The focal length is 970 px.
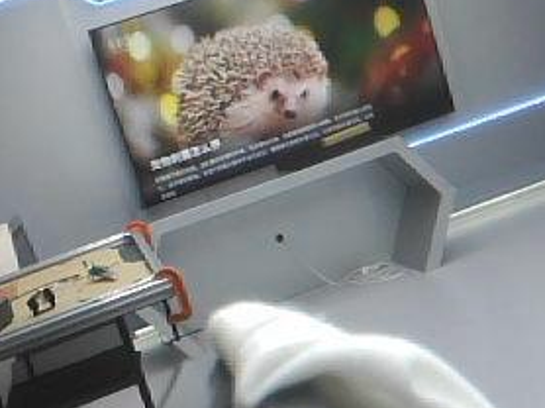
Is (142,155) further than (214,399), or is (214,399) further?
(142,155)

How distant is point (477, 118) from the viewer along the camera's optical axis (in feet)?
15.74

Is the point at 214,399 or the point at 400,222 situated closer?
the point at 214,399

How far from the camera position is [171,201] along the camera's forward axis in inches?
176.55

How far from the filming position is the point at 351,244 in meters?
4.64

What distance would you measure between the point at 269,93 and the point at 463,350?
1.70 m

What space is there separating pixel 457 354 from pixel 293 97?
5.516 feet

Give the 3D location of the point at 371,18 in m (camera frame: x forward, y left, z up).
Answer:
(4.637, -0.474, 0.890)

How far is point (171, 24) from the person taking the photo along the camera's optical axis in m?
4.43

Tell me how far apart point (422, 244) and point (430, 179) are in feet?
0.99

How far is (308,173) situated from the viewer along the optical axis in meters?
4.55

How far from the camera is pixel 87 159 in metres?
4.55

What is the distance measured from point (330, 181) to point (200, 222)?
2.138 feet

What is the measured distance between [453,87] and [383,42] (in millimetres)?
417

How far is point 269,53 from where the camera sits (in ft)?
14.86

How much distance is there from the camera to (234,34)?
4.49 meters

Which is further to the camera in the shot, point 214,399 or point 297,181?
point 297,181

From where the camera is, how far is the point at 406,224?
4.66m

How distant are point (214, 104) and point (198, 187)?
392 millimetres

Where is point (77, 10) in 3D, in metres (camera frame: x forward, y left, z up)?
(4.513, 0.919, 0.912)

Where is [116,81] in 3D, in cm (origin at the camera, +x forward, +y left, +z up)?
(440.8, 71.5, 56.4)
